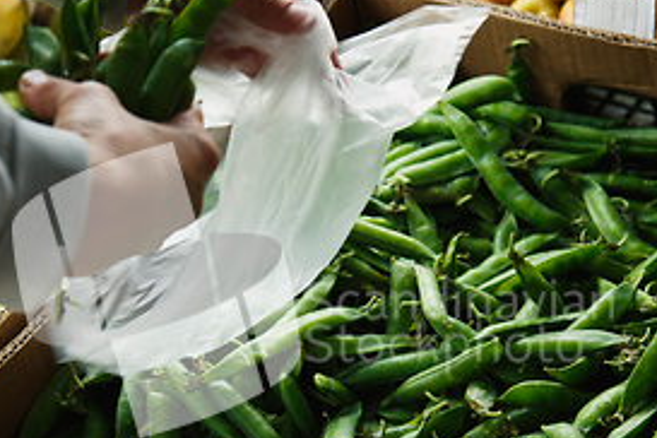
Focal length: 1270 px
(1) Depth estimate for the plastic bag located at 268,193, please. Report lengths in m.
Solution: 0.715 metres
